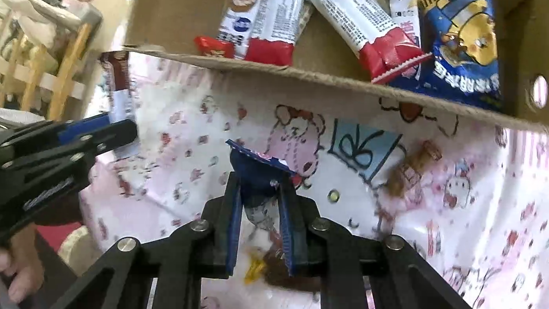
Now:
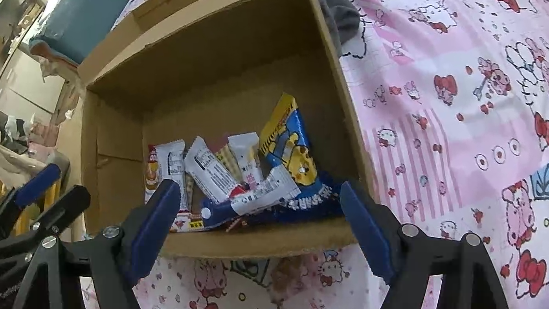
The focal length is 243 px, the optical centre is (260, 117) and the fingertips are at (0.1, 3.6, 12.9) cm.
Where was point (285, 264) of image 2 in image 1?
[423, 158]
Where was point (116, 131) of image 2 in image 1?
out of view
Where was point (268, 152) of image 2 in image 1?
[435, 7]
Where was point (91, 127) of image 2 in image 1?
out of view
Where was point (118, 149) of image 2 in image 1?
out of view
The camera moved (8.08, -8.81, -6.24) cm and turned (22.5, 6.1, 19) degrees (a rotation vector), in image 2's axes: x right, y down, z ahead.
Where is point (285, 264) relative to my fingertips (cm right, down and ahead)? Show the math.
In image 1: (423, 158)
Lens distortion: too large to triangulate
Estimated depth ≈ 20.3 cm
Right of the camera ≈ 2.5 cm
Down from the camera ≈ 14.2 cm
From the fingertips = (right, down, depth) - fingertips = (2.5, 14.2, 20.3) - (0.1, 3.6, 12.9) = (2.4, 10.6, 7.4) cm
Between the fingers? no
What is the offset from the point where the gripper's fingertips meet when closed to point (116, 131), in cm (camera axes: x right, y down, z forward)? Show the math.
In image 1: out of view, so can't triangulate
Estimated depth ≈ 28.1 cm
Right of the camera ≈ -19.0 cm
Down from the camera ≈ 1.8 cm
From the fingertips = (right, down, depth) - fingertips = (-19.0, 1.8, 28.1) - (0.1, 3.6, 12.9) = (-19.1, -1.8, 15.2) cm
Between the fingers? no
